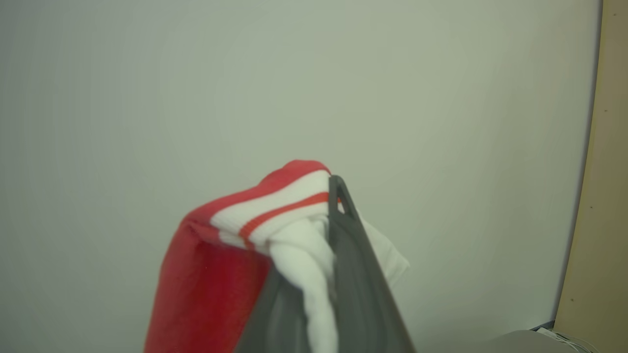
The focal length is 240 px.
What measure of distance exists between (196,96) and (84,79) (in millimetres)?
224

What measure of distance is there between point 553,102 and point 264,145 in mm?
889

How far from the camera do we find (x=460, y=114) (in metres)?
0.725

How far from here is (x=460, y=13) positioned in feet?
2.225

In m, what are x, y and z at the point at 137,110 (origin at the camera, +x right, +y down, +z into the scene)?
(-0.394, -0.187, 0.526)

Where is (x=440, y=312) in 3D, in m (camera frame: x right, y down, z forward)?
(0.438, 0.415, 0.854)

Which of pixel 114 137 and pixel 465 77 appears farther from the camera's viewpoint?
pixel 465 77

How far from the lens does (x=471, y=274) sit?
0.862 m

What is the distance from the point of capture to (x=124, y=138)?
1.729ft

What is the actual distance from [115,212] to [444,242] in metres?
0.928

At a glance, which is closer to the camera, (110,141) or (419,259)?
(110,141)

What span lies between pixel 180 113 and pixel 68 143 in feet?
0.787

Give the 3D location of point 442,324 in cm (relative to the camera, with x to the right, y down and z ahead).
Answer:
(45.4, 46.8, 86.7)

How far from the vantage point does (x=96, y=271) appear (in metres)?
0.550

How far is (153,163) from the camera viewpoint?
55.1 cm

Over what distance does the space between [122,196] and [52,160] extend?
0.154m

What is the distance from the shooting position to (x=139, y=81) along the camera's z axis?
52.0 centimetres

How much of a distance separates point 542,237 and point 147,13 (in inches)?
47.91

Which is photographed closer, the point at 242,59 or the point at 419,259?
the point at 242,59

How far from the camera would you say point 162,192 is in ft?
1.856

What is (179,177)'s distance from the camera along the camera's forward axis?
1.870 ft
